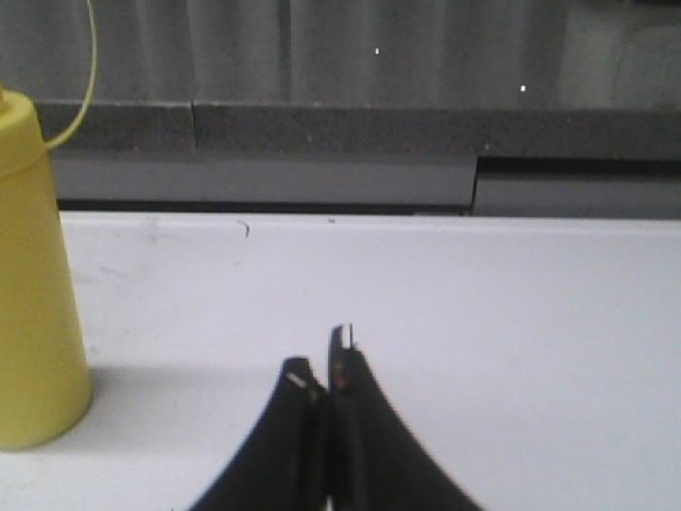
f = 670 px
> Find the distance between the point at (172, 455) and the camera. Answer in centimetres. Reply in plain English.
It's 34.2 cm away.
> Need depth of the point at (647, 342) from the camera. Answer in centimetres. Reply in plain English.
Roughly 43.3 cm from the viewpoint.
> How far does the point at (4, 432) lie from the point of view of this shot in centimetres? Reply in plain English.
33.2 cm.
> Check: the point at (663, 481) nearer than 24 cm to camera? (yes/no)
No
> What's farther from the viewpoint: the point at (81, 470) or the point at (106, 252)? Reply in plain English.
Farther: the point at (106, 252)
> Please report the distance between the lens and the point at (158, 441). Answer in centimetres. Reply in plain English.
34.9 cm, roughly.
